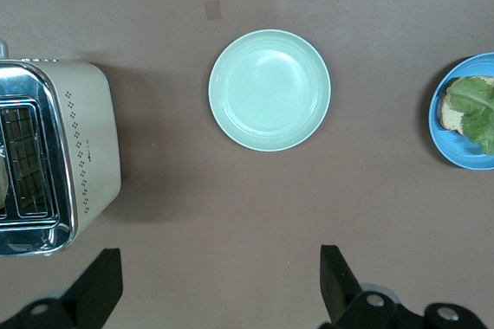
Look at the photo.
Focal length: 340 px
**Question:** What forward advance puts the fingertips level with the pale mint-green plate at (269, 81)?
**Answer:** 409 mm

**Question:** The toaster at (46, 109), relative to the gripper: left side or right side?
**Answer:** left

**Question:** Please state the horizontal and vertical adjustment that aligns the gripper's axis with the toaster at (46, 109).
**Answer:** left by 225 mm, up by 62 mm

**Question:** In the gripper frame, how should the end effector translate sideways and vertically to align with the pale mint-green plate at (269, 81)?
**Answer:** right by 52 mm, up by 102 mm

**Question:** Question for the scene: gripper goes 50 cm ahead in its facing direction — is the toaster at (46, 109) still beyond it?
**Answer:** no

